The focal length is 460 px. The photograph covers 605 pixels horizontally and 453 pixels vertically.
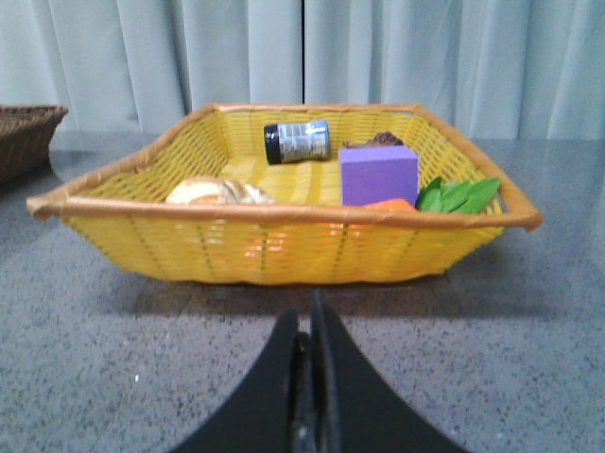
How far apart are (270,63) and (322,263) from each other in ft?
1.704

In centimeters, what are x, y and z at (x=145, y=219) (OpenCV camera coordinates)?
(-8.7, 0.2, 26.2)

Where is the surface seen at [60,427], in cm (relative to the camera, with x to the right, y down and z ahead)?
(-11.0, 9.8, 21.6)

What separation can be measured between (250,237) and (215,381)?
79 millimetres

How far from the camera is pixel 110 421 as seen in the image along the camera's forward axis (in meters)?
0.219

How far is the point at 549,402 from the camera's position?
22.5 cm

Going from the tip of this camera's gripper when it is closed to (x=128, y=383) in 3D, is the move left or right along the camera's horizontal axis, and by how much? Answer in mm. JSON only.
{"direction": "left", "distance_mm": 92}

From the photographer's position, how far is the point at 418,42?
0.699 meters

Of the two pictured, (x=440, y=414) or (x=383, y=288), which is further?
(x=383, y=288)

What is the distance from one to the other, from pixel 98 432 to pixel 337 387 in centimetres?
18.2

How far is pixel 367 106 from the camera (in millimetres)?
605

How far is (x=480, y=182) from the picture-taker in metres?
0.313

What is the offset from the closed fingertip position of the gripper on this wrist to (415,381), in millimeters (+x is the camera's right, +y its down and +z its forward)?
(56, 53, 123)

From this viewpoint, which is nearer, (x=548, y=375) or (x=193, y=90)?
(x=548, y=375)

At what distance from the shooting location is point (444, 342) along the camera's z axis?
26.9 cm

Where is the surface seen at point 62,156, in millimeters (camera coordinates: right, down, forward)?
(-338, -85, 669)

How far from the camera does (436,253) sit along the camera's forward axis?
28.3cm

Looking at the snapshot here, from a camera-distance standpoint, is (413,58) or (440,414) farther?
(413,58)

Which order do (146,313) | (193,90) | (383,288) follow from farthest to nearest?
(193,90), (383,288), (146,313)

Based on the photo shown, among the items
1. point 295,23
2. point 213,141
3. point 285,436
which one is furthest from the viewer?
point 295,23

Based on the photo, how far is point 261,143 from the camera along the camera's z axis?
607 millimetres

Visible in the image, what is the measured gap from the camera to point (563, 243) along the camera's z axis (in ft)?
1.264

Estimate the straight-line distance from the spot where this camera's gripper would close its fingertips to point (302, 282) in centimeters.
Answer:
21.5

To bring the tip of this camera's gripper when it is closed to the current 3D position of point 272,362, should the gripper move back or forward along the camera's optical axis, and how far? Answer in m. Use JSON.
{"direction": "back", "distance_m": 0.031}

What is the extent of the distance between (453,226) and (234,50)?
587 millimetres

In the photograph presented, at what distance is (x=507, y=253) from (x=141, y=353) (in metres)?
0.279

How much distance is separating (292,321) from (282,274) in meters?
0.190
